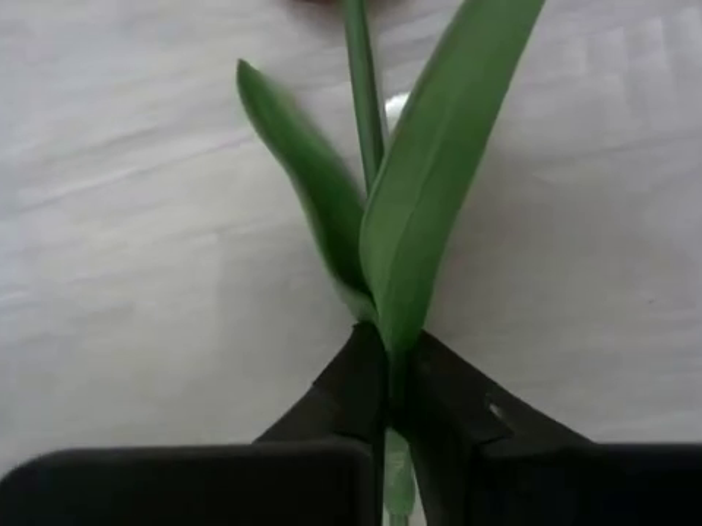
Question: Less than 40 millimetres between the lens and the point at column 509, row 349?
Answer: no

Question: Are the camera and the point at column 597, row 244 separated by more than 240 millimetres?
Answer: no

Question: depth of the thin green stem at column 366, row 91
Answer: approximately 104 millimetres

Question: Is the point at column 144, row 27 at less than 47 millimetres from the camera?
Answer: no

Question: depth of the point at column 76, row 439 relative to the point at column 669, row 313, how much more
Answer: approximately 25 millimetres

